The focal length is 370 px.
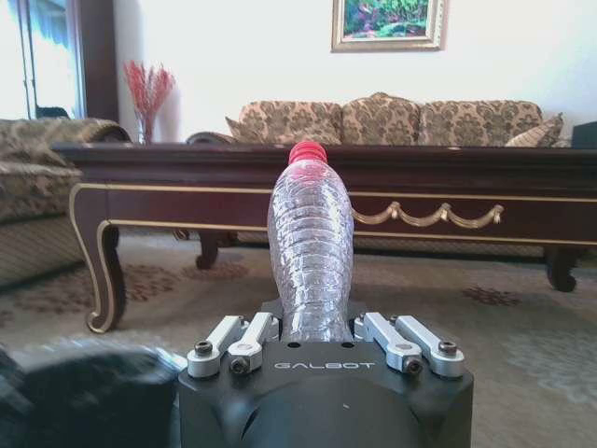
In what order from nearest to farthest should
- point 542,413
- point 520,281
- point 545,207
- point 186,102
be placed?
point 542,413 < point 545,207 < point 520,281 < point 186,102

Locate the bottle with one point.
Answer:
[310, 253]

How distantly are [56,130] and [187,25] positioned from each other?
1.793 m

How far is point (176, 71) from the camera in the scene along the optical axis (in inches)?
117.86

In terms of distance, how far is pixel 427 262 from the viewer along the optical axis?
1.881m

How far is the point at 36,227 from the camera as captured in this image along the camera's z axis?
1.344 meters

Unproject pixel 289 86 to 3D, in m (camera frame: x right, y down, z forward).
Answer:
(-0.032, -1.103, 2.868)

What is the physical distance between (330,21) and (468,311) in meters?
2.411

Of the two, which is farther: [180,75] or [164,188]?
[180,75]

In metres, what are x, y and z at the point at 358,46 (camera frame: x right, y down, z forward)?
(0.491, -1.362, 2.742)

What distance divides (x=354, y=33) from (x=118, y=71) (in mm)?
1983

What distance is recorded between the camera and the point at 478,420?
0.666m

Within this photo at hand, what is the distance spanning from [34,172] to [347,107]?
6.438 feet

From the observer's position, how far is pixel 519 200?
2.564 ft

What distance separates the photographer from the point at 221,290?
139.3cm

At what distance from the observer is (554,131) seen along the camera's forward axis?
1918 mm

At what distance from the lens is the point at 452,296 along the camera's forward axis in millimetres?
1364

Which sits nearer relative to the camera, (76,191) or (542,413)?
(542,413)
